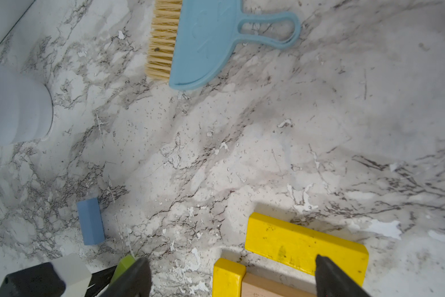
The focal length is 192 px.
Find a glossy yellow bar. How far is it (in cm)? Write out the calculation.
Position in the image: (305, 248)
Edge pixels: (299, 270), (312, 229)
Size in the image = √((312 − 299)² + (270 − 229)²) = 43 px
Actual size ≈ 3.3 cm
Distance = focal length × actual size / size in the image = 192 × 3.3 / 43 = 14.7 cm
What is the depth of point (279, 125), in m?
0.17
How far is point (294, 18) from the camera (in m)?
0.15
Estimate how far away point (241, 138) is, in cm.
18.5
